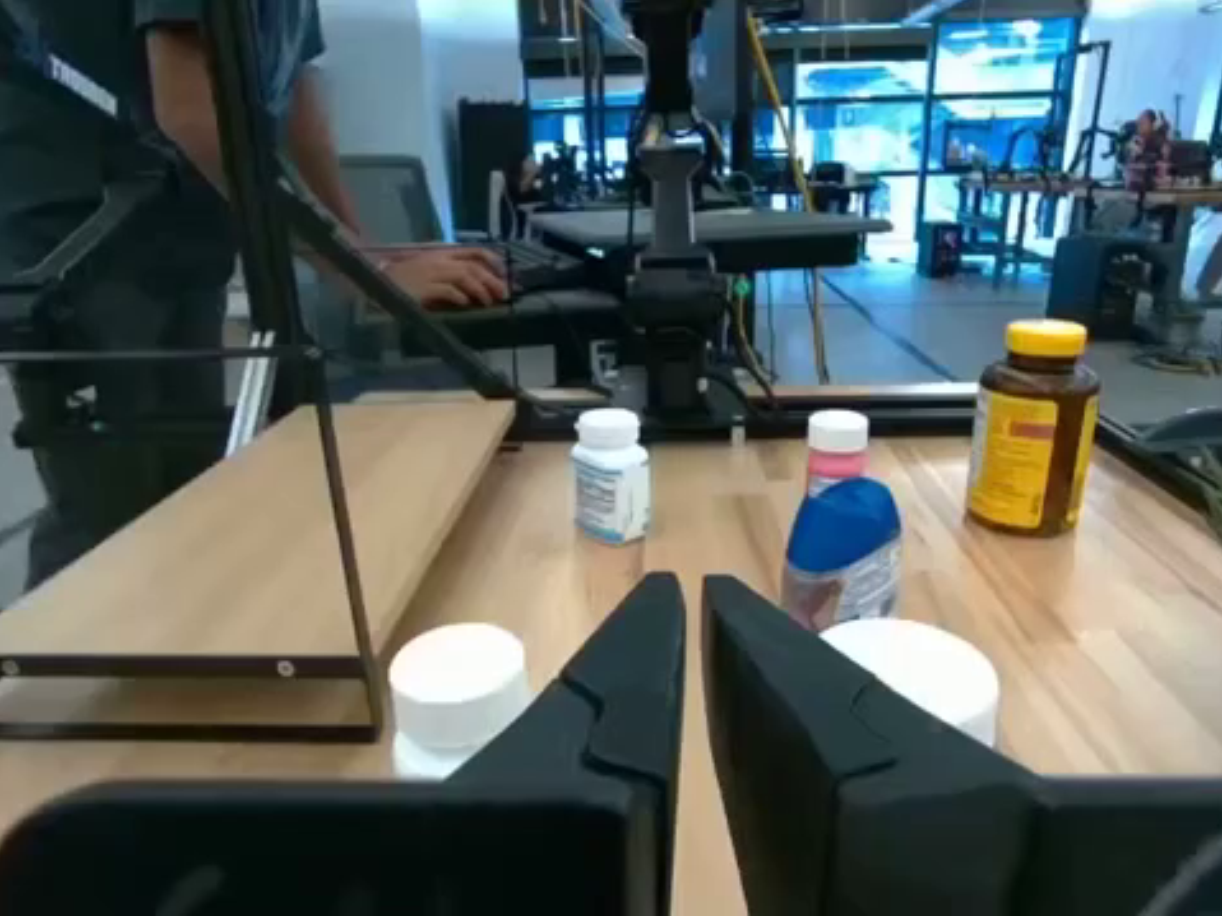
Q1. Which image direction, right or left, takes a centred tool away from the pinkish bottle at <838, 429>?
A1. Left.

Q2. When passing the pinkish bottle at <838, 429> over to the white bottle at <611, 458>, does the object travel rightward in the photo?
A2. No.

Q3. Reading the picture like a line of English text, which of the white bottle at <611, 458> or the blue bottle at <843, 557> would you reach first?
A3. The white bottle.

Q4. If you cut the photo in half but wanted to keep the blue bottle at <843, 557>, which half would you throw away, right or left?
A4. Left.

